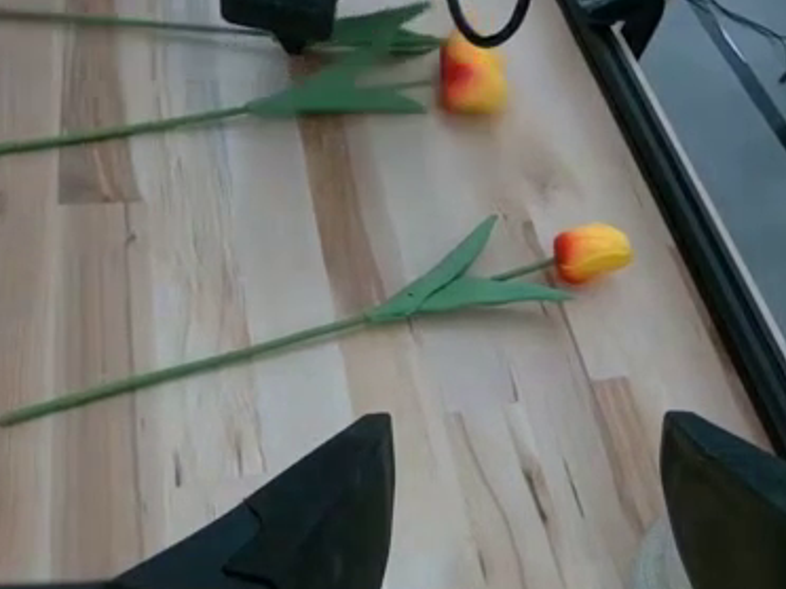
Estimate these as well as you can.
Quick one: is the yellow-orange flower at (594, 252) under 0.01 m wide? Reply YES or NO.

NO

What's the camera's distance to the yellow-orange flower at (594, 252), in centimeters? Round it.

39 cm

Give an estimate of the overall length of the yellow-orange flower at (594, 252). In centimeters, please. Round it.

4 cm

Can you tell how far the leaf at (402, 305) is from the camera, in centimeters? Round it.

36 cm

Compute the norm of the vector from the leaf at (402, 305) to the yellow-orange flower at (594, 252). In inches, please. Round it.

4 in

